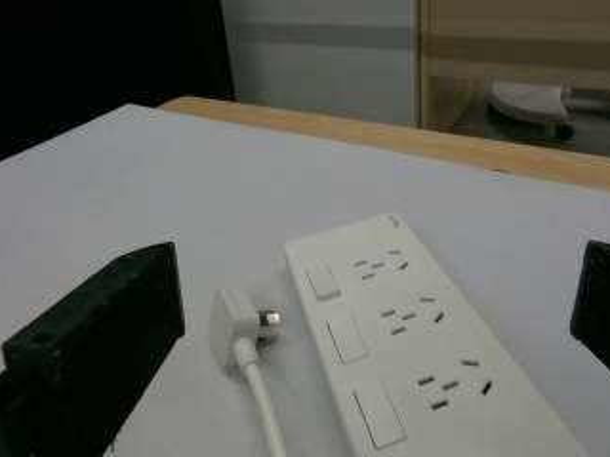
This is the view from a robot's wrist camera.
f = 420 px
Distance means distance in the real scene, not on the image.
- Give me the direct distance from the point at (492, 435) to the point at (448, 35).
- 1.415 metres
- How much more distant than the point at (492, 435) is the point at (334, 339)?
- 0.051 metres
- So how far away from us is the point at (389, 379) in this picture?
- 0.190 metres
